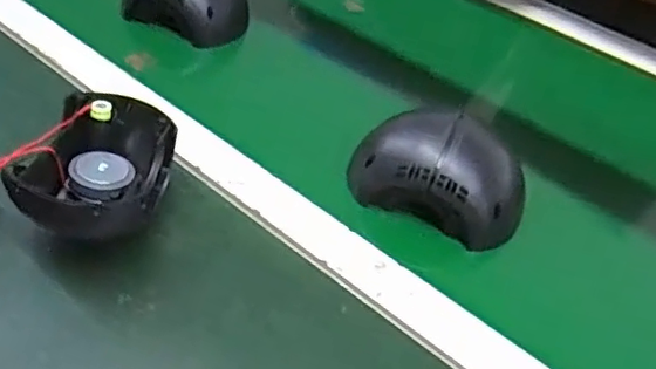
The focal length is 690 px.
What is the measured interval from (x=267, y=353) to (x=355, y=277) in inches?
3.63

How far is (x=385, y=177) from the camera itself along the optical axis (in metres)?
0.522

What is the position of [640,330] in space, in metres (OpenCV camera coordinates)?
(0.270, 0.131, 0.656)

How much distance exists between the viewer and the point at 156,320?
425mm

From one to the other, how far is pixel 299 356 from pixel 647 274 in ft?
1.279

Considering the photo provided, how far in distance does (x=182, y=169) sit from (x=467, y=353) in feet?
0.801

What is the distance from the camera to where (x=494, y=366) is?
0.448 meters

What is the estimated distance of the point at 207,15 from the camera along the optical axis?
0.652 meters

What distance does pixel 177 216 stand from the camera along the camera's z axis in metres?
0.492

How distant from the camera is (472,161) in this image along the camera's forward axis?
0.516 meters

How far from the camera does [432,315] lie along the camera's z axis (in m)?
0.467

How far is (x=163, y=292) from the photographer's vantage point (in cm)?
44.1

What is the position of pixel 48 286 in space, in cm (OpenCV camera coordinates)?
(-18.4, 6.7, 42.9)

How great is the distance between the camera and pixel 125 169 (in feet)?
1.495

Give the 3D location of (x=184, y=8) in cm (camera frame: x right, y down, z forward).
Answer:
(-13.9, -16.7, 64.7)
